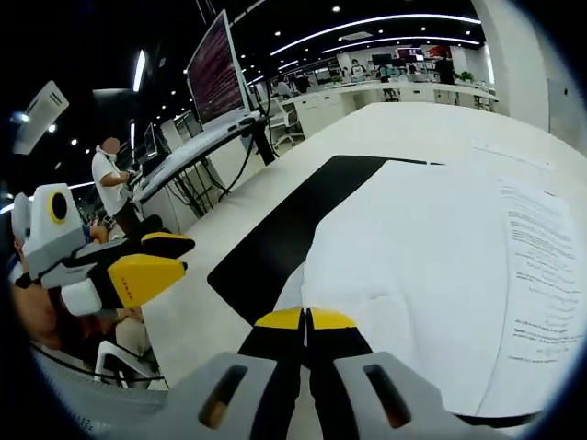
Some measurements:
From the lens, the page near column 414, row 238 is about 0.154 m away.
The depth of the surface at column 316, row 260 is 0.179 m.
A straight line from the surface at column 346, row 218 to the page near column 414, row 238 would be 0.080 m long.
